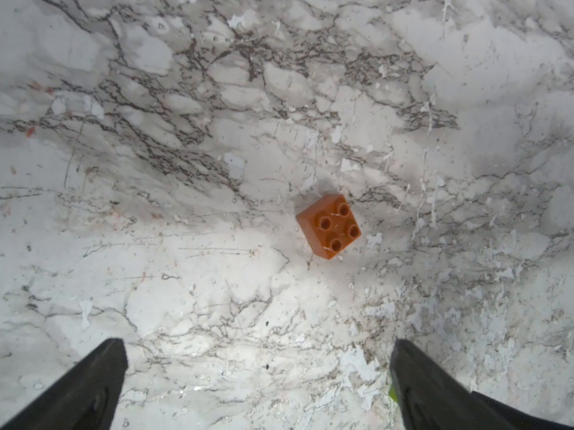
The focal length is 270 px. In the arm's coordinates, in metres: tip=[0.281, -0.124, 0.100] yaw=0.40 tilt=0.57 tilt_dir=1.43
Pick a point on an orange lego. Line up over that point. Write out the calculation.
Orange lego: pixel (328, 226)
Spot straight below the gripper: (211, 280)
Offset right in the image ≈ 0.073 m
Offset up in the image ≈ 0.033 m
Image right, in the arm's axes = (cos(yaw), sin(yaw)) = (cos(0.40), sin(0.40)) = (0.921, 0.389)
Image up, in the arm's axes = (-sin(yaw), cos(yaw)) = (-0.389, 0.921)
Move = offset right × image right + offset up × image up = 0.073 × (0.921, 0.389) + 0.033 × (-0.389, 0.921) = (0.054, 0.059) m
New position = tip + move = (0.281, -0.124) + (0.054, 0.059) = (0.335, -0.065) m
Length of the move = √(0.054² + 0.059²) = 0.080 m
Lined up before moving (within 0.02 m)? 0.080 ≥ 0.02, so no
